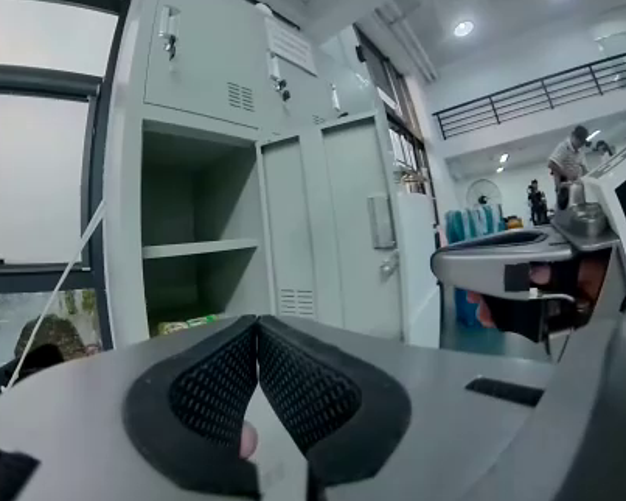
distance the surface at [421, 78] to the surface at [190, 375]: 314 in
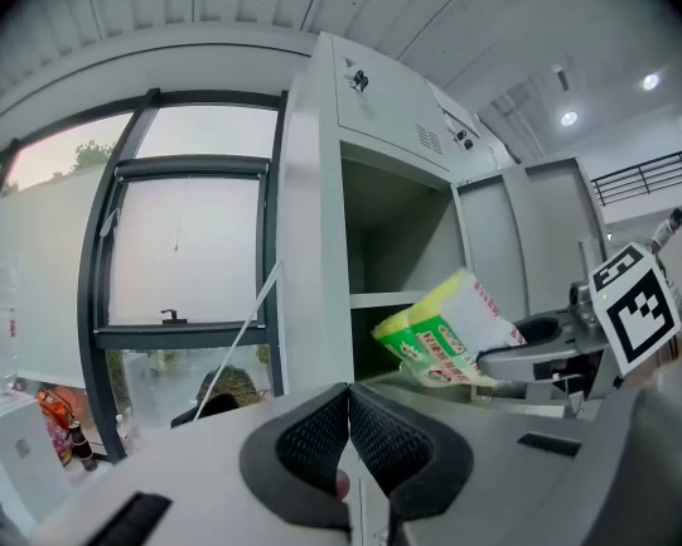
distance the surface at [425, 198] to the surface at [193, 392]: 47 in
